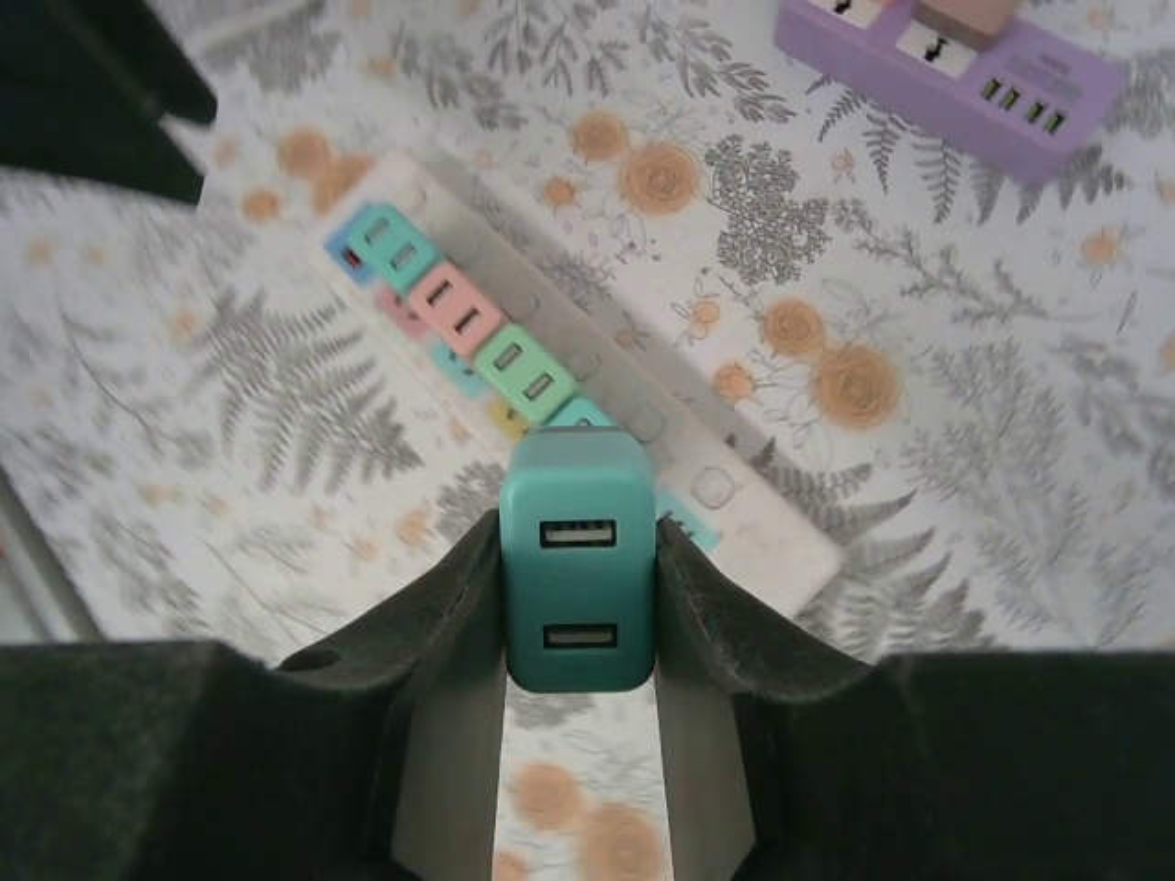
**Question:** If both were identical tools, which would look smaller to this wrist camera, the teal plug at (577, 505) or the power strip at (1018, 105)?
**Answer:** The power strip.

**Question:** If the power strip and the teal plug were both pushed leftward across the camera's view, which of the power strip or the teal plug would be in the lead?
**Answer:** The teal plug.

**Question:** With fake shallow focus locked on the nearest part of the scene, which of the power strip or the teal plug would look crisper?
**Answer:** The teal plug.

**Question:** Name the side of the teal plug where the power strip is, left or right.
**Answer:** Right.

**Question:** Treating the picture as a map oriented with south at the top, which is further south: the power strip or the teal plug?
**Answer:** The power strip.

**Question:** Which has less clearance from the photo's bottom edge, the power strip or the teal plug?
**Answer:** The teal plug.

